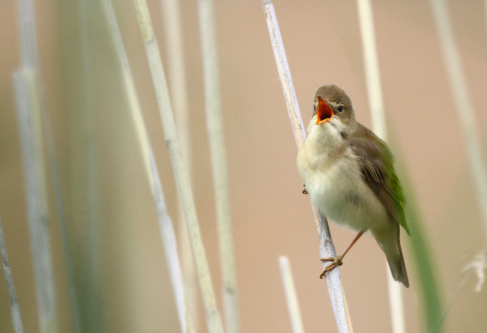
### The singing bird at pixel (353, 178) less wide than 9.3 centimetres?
yep

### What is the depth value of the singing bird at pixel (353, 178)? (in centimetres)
30.6 centimetres

